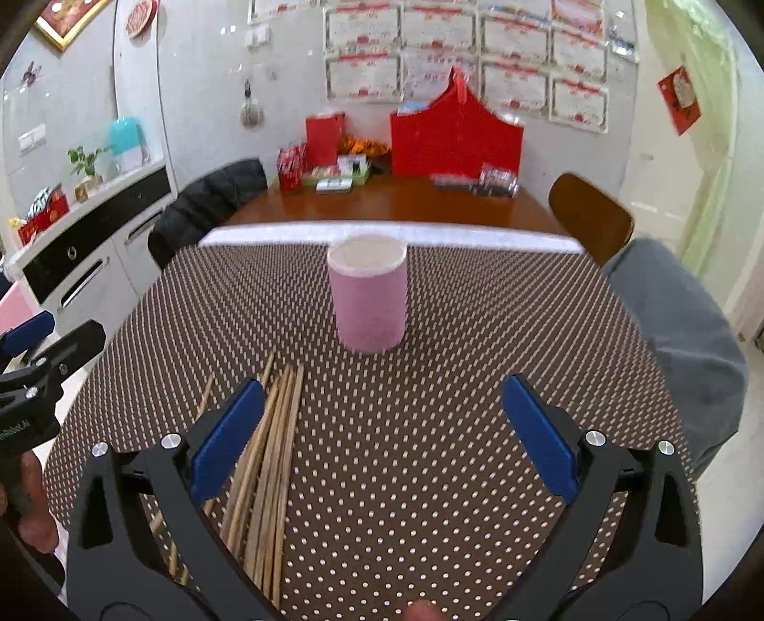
Q1. More than 10 centimetres wide: is that true of the pink cup at pixel (368,296)?
A. Yes
B. No
A1. B.

Q2. Can you tell how far the brown chair at pixel (588,220) is from the camera?
A. 41.0 centimetres
B. 70.9 centimetres
C. 23.8 centimetres
A2. B.

Q3. For the red basket at pixel (454,134) and the pink cup at pixel (368,296), whose distance to the camera is larger?
A. the red basket
B. the pink cup
A3. A.

Q4. Give the 3D distance separating the red box at pixel (325,139) and the red basket at pixel (454,134).
A. 75.7 centimetres
B. 41.6 centimetres
A4. B.

Q5. Which has the larger distance to the camera, the red box at pixel (325,139) or the chopsticks at pixel (268,459)?
A. the red box
B. the chopsticks
A5. A.

Q6. Depth reading at the bare wooden table at pixel (397,206)?
A. 37.3 centimetres
B. 67.6 centimetres
C. 20.5 centimetres
D. 122.7 centimetres
A6. B.

